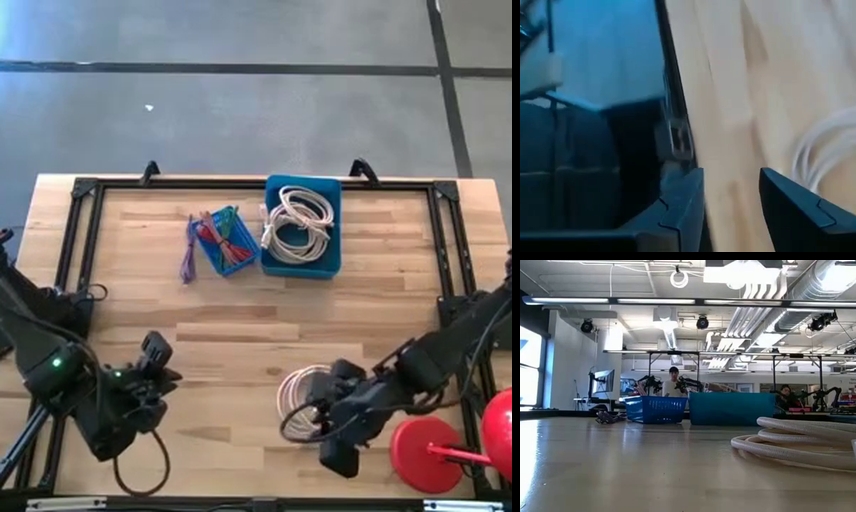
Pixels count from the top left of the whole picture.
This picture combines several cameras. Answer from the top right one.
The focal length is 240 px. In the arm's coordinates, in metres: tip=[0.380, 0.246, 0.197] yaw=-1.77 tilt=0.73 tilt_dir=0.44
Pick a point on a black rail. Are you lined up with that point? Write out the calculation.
Black rail: pixel (674, 112)
Going straight down, the gripper lands at: (803, 182)
Offset right in the picture ~ -0.161 m
Offset up in the picture ~ 0.096 m
Picture right, in the arm's axes = (cos(yaw), sin(yaw)) = (cos(-1.77), sin(-1.77)) = (-0.198, -0.980)
Picture up, in the arm's axes = (-sin(yaw), cos(yaw)) = (0.980, -0.198)
Move = offset right * picture right + offset up * picture up = -0.161 * (-0.198, -0.980) + 0.096 * (0.980, -0.198) = (0.126, 0.139) m
Goal = tip + move = (0.380, 0.246) + (0.126, 0.139) = (0.506, 0.385) m
Length of the move = sqrt(0.126**2 + 0.139**2) = 0.188 m
Lined up (within 0.02 m)? 0.188 >= 0.02, so no
